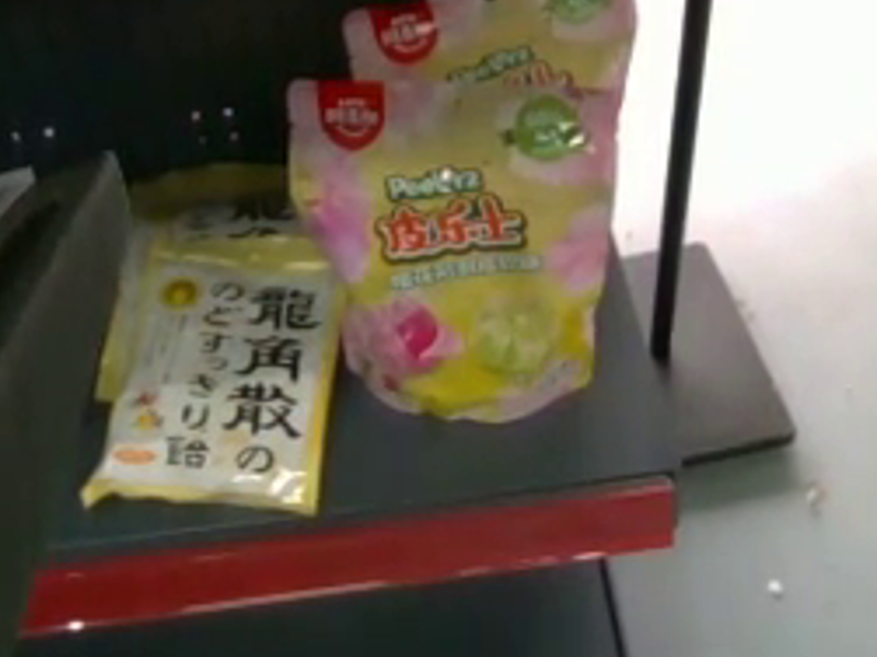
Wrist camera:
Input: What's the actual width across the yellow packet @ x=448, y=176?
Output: 155mm
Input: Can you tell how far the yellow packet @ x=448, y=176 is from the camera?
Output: 596mm
